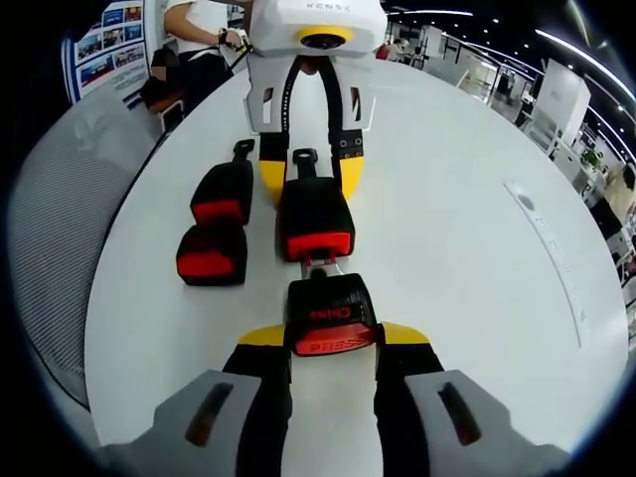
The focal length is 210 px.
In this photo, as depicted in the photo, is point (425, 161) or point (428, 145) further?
point (428, 145)

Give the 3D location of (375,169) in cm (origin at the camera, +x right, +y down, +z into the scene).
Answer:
(5.8, -7.8, 23.2)

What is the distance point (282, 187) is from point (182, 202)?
12.8 centimetres

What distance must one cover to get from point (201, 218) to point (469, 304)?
0.776 feet

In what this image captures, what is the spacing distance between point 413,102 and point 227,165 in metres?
0.470

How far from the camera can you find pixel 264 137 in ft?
0.467

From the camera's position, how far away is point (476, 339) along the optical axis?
12.0cm

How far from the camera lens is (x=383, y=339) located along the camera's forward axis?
0.094m

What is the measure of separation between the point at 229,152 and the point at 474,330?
342 mm

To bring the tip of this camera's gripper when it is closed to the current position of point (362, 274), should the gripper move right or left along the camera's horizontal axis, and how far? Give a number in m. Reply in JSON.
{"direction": "right", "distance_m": 0.024}

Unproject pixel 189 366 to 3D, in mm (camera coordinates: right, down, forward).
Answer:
(-95, 91, 104)

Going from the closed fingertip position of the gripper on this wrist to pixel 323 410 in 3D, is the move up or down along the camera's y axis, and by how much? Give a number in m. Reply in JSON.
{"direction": "down", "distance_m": 0.045}

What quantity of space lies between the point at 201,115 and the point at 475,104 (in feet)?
3.150

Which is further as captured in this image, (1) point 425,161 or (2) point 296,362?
(1) point 425,161

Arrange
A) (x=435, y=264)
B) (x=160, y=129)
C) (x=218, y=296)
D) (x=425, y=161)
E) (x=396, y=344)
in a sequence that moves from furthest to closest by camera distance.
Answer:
1. (x=160, y=129)
2. (x=425, y=161)
3. (x=435, y=264)
4. (x=218, y=296)
5. (x=396, y=344)

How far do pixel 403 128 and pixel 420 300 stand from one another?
0.292 meters

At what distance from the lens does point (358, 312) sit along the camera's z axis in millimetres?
115

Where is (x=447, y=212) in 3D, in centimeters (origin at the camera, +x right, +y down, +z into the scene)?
(13.1, -2.6, 19.8)

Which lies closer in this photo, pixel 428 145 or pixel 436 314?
pixel 436 314

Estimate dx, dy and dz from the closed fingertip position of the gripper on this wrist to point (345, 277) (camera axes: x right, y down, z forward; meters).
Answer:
(0.009, -0.036, 0.006)

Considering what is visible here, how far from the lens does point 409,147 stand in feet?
0.890

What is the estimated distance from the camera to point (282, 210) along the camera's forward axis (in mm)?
156

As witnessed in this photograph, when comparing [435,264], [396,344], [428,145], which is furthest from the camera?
[428,145]

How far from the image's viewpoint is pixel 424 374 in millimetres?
61

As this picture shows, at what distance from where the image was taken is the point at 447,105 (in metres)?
0.454

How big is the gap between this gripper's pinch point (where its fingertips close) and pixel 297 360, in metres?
0.029

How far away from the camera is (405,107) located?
0.381 metres
